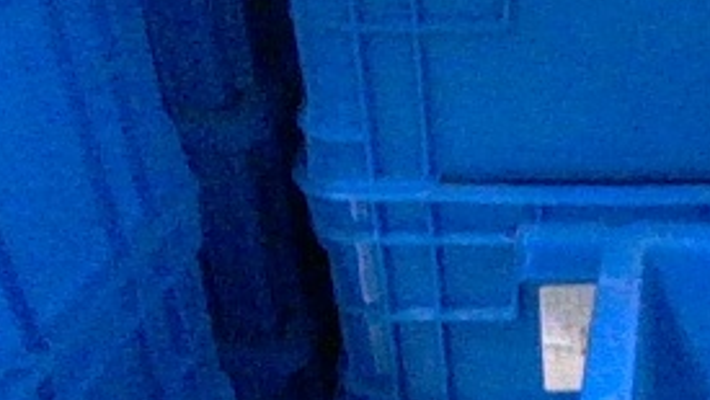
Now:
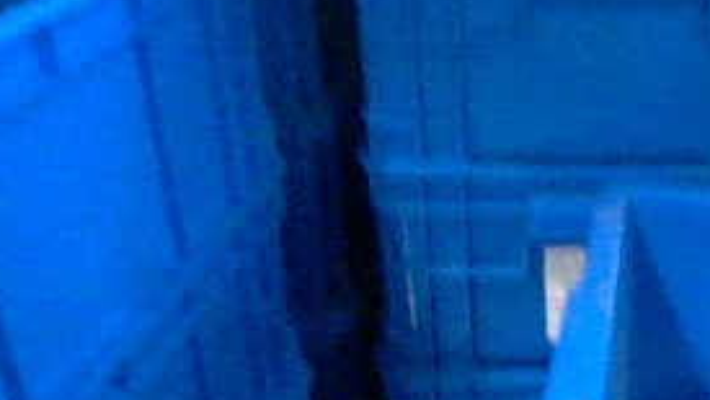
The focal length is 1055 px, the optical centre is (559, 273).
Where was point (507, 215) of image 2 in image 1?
[490, 248]
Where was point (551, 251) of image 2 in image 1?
[548, 292]
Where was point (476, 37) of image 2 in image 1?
[443, 21]
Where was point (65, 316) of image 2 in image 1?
out of view
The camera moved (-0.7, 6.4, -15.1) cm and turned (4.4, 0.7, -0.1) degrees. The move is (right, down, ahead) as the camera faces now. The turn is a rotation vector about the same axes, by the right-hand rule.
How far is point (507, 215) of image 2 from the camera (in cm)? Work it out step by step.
Match in image 1: (490, 248)
Lens distortion: small
With the camera's turn undone = (490, 248) rotated by (-4.4, -0.7, 0.1) degrees = (477, 329)
Shift in y = 329 - 215 = 114 px
Pixels from centre = 329 - 273 = 56 px
Depth = (focal length · move down - pixels from centre · move ahead) / shift = (1055 · 6.4 - 56 · (-15.1)) / 114 = (6752 - (-845.6)) / 114 = 7597.6 / 114 = 66.6 cm
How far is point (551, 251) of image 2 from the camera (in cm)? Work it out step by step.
Match in image 1: (548, 292)
Lens distortion: small
With the camera's turn undone = (548, 292) rotated by (-4.4, -0.7, 0.1) degrees = (535, 373)
Shift in y = 373 - 251 = 122 px
Pixels from centre = 373 - 273 = 100 px
Depth = (focal length · move down - pixels from centre · move ahead) / shift = (1055 · 6.4 - 100 · (-15.1)) / 122 = (6752 - (-1510)) / 122 = 8262 / 122 = 67.7 cm
